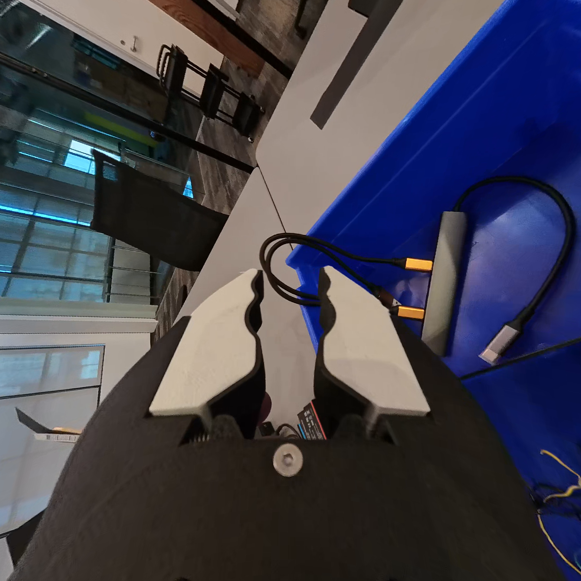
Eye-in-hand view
Please tell me the depth of pixel (47, 27) as seen from the camera. In cm, please. Tell me briefly.
=> Roughly 304 centimetres from the viewpoint.
Tell me the distance from the viewpoint to pixel (220, 423). In cm, please. Tell me briefly.
=> 6 centimetres.
Guess how far pixel (250, 115) is from the lens. In cm, please. Tell me briefly.
=> Maybe 197 centimetres.
How do pixel (275, 364) and pixel (406, 312) compare, which is closer to the camera? Answer in a sentence.
=> That would be pixel (406, 312).
How far does the camera sit from pixel (186, 156), in cm? Tell me briefly.
=> Maybe 409 centimetres.
How far into the scene is pixel (79, 296), counting from the camera, in cm? Tell me briefly.
=> Estimated at 436 centimetres.
